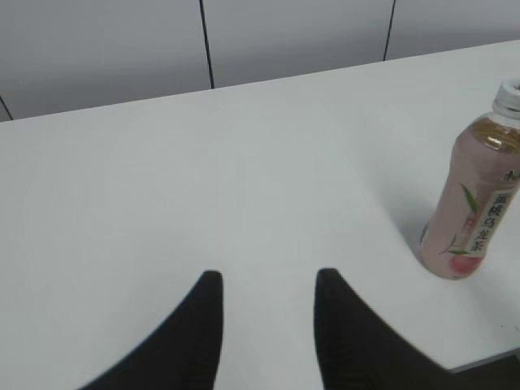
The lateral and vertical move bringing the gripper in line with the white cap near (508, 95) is 18.1 cm right and 2.8 cm up.
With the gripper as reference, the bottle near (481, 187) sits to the right.
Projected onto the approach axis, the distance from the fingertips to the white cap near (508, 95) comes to 20.6 cm.
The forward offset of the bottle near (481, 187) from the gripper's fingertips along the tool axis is 21.7 cm.
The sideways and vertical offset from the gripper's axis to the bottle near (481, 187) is 18.2 cm right and 5.0 cm down.
